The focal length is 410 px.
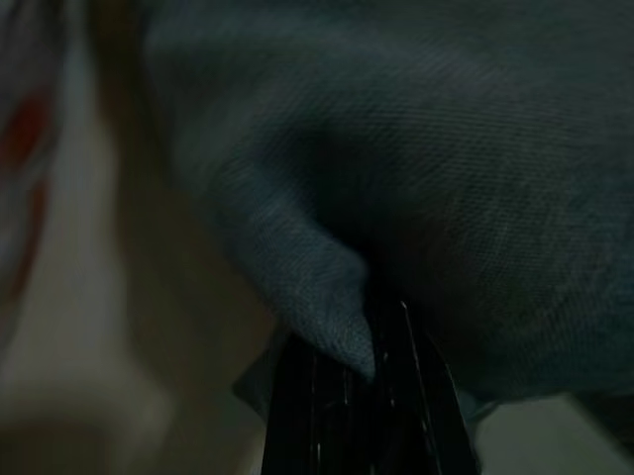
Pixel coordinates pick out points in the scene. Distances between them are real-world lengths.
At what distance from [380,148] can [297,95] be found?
1.7 centimetres

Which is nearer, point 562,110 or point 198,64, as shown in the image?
point 562,110

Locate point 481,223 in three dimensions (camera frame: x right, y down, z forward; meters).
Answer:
(0.026, -0.002, 0.064)

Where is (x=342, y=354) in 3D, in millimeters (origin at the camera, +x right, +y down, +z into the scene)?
(4, 21, 70)

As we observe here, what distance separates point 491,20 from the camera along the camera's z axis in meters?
0.069

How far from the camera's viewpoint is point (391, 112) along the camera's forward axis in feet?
0.210

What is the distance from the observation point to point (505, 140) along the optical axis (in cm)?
6.1

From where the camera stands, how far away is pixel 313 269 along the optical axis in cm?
7.3

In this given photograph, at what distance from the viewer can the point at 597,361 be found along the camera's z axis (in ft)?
0.226

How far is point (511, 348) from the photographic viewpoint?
76 mm

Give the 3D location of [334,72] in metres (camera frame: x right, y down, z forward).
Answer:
(0.002, -0.028, 0.068)

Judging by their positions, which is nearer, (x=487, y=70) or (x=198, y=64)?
(x=487, y=70)

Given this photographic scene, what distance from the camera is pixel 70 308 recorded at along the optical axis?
0.608ft

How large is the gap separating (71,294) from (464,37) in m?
0.195

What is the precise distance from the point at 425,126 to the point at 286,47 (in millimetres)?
29

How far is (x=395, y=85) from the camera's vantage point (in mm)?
64

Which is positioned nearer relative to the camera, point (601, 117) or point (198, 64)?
point (601, 117)

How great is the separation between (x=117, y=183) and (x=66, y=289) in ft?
0.205

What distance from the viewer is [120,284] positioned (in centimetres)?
19.6

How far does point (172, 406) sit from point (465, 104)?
0.568 feet
